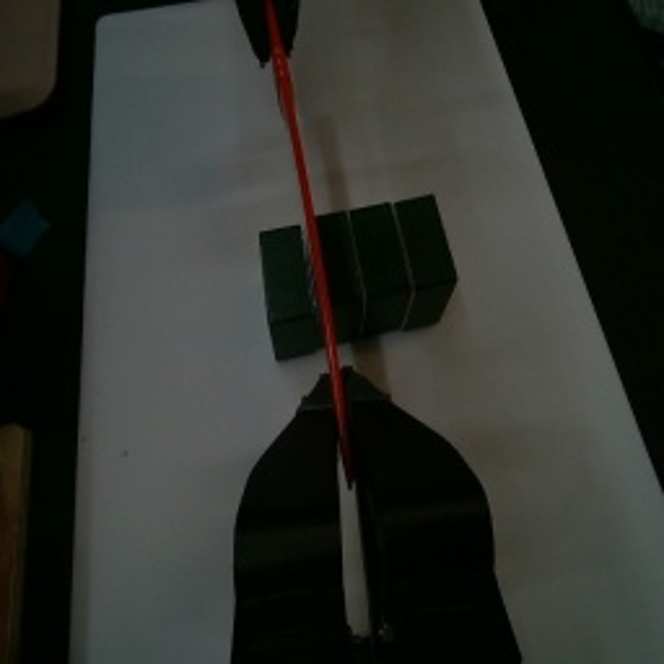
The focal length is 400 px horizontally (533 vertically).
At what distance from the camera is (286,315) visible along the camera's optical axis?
155 millimetres

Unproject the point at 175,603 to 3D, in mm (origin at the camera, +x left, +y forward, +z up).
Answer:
(63, 158, -79)

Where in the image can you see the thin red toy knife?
[309, 211]

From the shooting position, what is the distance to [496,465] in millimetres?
172

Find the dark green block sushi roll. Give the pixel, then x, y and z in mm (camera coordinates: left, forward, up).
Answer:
[392, 268], at (-24, 158, 21)

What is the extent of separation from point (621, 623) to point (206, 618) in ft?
0.537

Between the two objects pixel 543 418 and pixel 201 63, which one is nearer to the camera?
pixel 543 418

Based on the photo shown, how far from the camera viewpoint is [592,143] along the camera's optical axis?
0.216 m

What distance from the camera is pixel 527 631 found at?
15.6cm

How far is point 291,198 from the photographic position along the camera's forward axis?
0.675ft

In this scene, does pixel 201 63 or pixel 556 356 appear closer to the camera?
pixel 556 356

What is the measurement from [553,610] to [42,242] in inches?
10.44

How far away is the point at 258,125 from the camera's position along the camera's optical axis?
0.217 m

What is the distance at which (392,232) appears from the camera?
16.3 centimetres

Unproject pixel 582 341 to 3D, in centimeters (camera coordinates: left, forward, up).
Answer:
(-11.7, 18.6, -0.1)

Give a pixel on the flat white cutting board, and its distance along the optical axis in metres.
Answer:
(156, 263), 0.196 metres

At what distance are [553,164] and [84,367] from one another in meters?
0.248

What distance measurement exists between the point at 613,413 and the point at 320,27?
219mm

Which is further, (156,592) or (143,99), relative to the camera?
(143,99)

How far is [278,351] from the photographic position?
173mm
